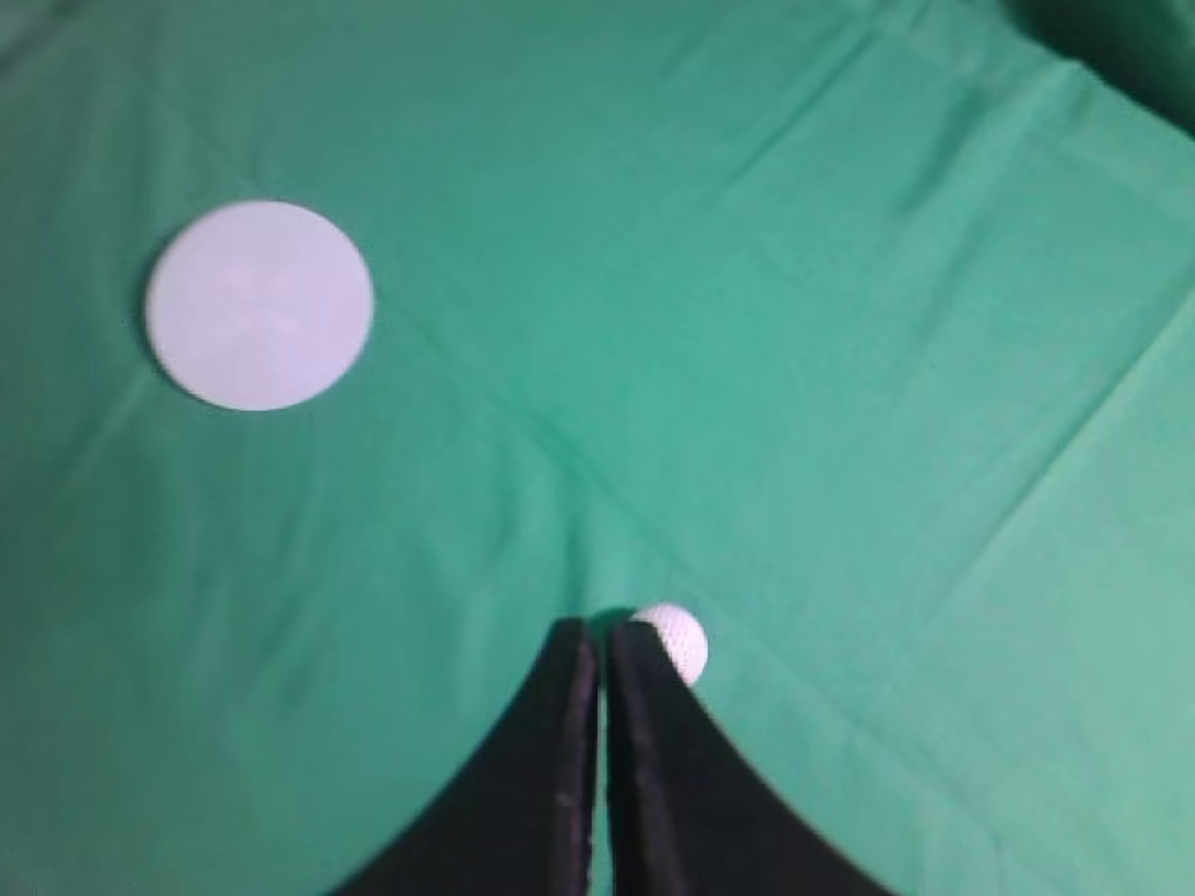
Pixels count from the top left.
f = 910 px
I'd like to know the width of the white plate.
A) 0.070 meters
B) 0.125 meters
Answer: B)
Estimate depth: the white plate.
A) 0.527 meters
B) 0.943 meters
Answer: A)
